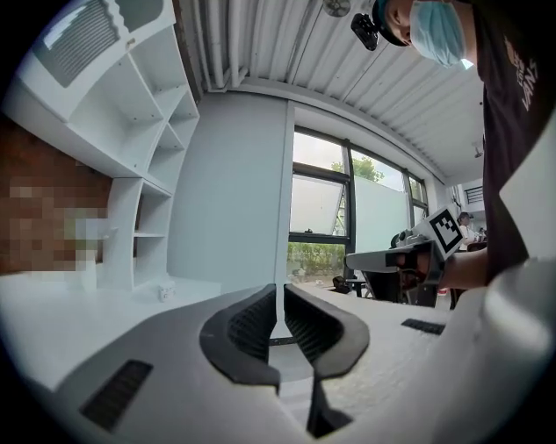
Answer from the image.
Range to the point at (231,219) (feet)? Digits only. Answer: 3.6
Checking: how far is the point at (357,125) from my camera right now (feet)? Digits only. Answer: 4.9
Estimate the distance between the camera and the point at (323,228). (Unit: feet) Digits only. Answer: 5.3
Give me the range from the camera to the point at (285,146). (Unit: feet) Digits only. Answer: 4.1
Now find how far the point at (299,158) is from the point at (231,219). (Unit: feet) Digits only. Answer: 3.9
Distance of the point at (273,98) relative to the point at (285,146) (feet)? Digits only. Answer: 2.5
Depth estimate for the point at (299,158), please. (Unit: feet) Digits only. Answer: 5.3
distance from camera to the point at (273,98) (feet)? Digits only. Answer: 4.3
